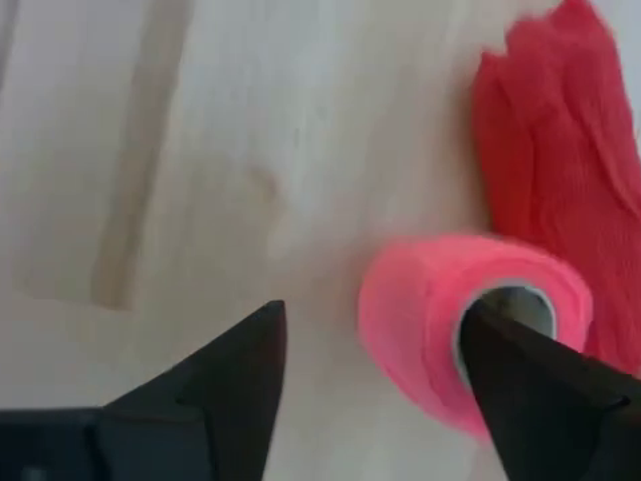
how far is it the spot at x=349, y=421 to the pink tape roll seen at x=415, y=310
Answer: 2.5 inches
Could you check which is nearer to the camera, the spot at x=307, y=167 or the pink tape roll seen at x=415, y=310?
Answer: the pink tape roll seen at x=415, y=310
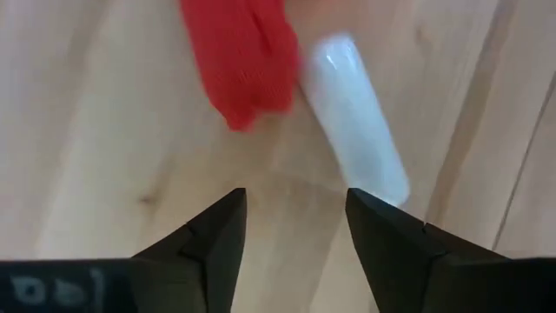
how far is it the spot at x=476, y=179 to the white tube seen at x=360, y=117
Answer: 2.8 inches
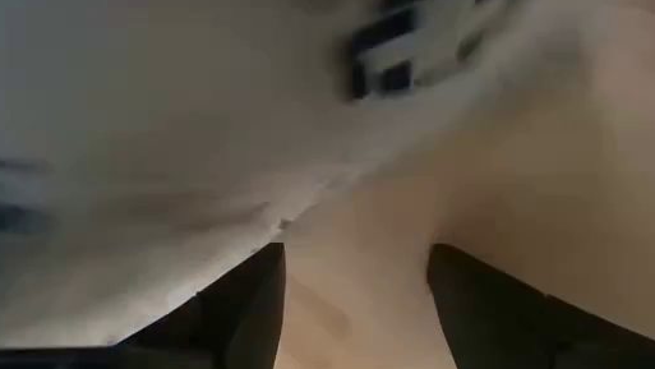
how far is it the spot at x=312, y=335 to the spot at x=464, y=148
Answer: 2.7 inches
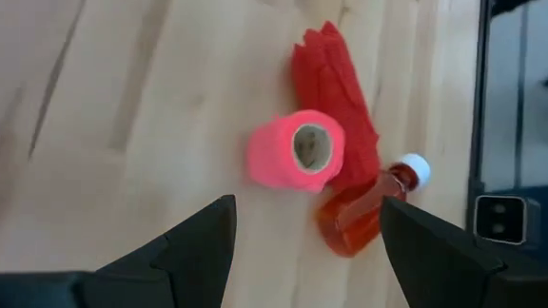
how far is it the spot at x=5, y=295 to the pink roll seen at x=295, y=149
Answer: 6.2 inches
